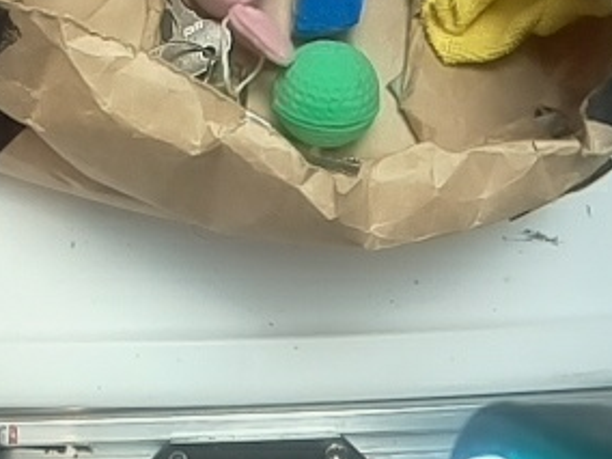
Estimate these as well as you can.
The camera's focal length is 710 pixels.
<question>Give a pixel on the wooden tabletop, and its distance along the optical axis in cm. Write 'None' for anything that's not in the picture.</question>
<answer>None</answer>
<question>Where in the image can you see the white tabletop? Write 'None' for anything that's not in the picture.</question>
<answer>(261,317)</answer>
